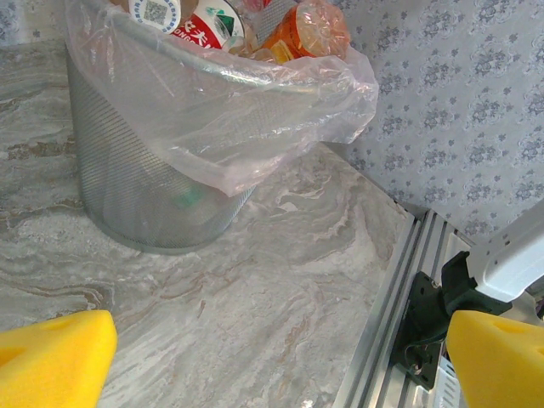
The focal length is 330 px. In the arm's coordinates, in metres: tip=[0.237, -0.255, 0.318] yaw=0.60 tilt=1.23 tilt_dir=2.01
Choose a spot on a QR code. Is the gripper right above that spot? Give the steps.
QR code: at (157, 12)
Going straight down, the gripper lands: below the picture
Offset right in the picture ≈ -0.077 m
Offset up in the picture ≈ 0.183 m
Picture right, in the arm's axes = (cos(yaw), sin(yaw)) = (cos(0.60), sin(0.60)) = (0.825, 0.565)
Picture up, in the arm's axes = (-sin(yaw), cos(yaw)) = (-0.565, 0.825)
Move = offset right × picture right + offset up × picture up = -0.077 × (0.825, 0.565) + 0.183 × (-0.565, 0.825) = (-0.167, 0.107) m
Target = tip + move = (0.237, -0.255) + (-0.167, 0.107) = (0.070, -0.148) m
Length of the move = √((-0.167)² + 0.107²) = 0.198 m
Lined up (within 0.02 m)? 0.198 ≥ 0.02, so no
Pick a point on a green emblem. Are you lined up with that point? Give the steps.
Green emblem: at (226, 25)
Going straight down, the gripper lands: below the picture
Offset right in the picture ≈ -0.037 m
Offset up in the picture ≈ 0.272 m
Picture right, in the arm's axes = (cos(yaw), sin(yaw)) = (cos(0.60), sin(0.60)) = (0.825, 0.565)
Picture up, in the arm's axes = (-sin(yaw), cos(yaw)) = (-0.565, 0.825)
Move = offset right × picture right + offset up × picture up = -0.037 × (0.825, 0.565) + 0.272 × (-0.565, 0.825) = (-0.184, 0.203) m
Target = tip + move = (0.237, -0.255) + (-0.184, 0.203) = (0.053, -0.052) m
Length of the move = √((-0.184)² + 0.203²) = 0.274 m
Lined up (within 0.02 m)? 0.274 ≥ 0.02, so no
